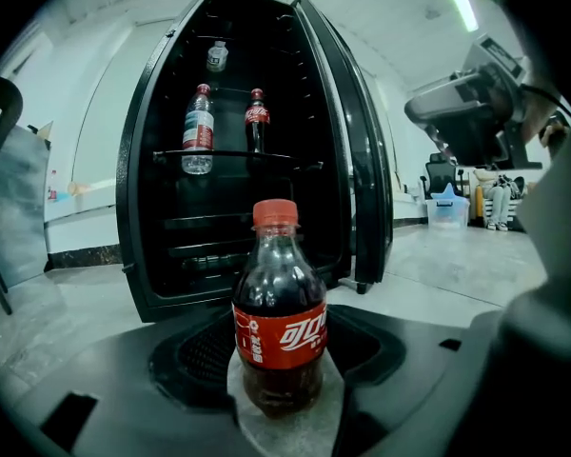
Straight-line distance, the open black fridge at 252,180 to the soda bottle at 280,313: 33.7 centimeters.
For the soda bottle at 280,313 versus the open black fridge at 252,180, the deeper object is the open black fridge.
The camera is separated from the spot at 268,253 by 8.2 centimeters.
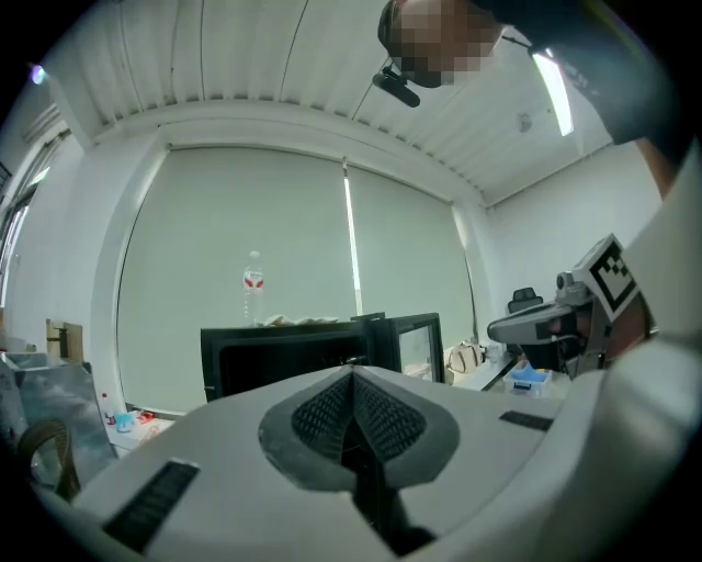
Straight-line distance, the fridge at 285,352 to the spot at 340,194: 144.4 centimeters.
For the spot at 340,194 versus the spot at 472,239, the deeper object is the spot at 472,239.
The camera is separated from the fridge at 285,352 by 33.7 centimeters.
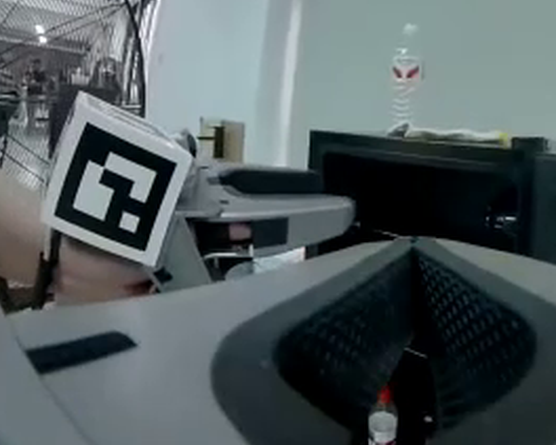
Straight-line distance, the spot at 226,79 to the spot at 489,125: 164.0 centimeters.
For the spot at 285,91 versus the spot at 474,13, the deeper object is the spot at 285,91.
The camera is separated from the spot at 226,79 by 198.1 centimeters.
